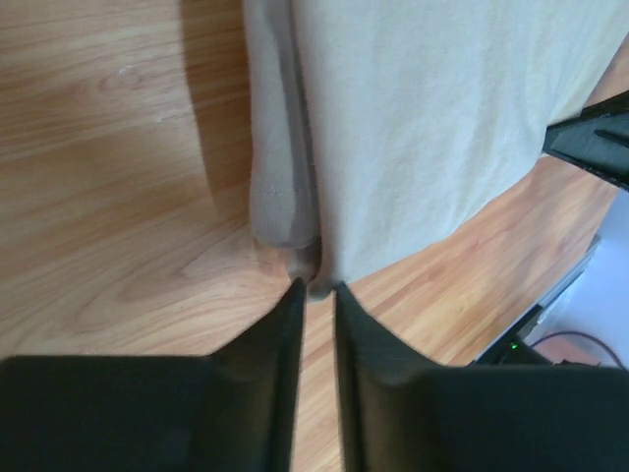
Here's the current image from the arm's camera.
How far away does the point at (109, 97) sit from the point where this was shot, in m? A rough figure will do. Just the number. 0.10
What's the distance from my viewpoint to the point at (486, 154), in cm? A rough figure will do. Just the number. 21
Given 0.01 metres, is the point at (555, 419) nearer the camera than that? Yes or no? No
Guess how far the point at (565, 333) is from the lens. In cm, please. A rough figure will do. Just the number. 84
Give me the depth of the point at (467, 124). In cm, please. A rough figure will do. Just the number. 19
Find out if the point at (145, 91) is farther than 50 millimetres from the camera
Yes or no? Yes
